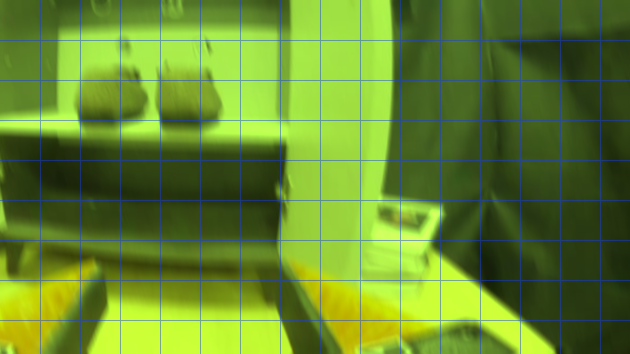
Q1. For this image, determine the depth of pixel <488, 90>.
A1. 1103 millimetres

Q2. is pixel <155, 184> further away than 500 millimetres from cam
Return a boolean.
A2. True

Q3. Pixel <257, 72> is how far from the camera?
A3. 701 millimetres

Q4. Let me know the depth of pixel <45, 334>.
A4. 75 millimetres

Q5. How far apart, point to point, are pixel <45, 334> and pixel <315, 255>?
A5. 285 millimetres

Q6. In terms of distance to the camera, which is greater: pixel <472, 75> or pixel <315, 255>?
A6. Pixel <472, 75>

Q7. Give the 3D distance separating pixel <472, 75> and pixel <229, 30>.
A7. 850 millimetres

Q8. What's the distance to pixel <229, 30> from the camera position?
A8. 660 millimetres

